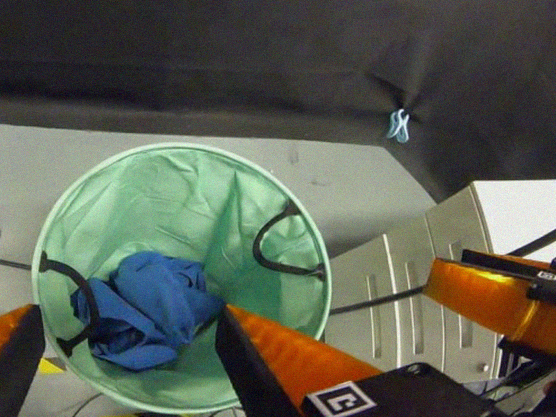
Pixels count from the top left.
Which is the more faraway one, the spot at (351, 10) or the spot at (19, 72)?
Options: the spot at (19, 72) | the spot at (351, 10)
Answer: the spot at (351, 10)
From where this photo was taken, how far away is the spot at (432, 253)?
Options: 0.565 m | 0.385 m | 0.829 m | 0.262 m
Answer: 0.565 m
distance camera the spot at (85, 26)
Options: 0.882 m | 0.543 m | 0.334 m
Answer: 0.543 m
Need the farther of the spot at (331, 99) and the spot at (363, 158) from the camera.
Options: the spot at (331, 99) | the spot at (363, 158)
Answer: the spot at (363, 158)
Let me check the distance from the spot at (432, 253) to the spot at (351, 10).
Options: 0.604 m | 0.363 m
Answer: 0.604 m
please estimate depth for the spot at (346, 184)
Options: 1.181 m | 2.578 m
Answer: 1.181 m
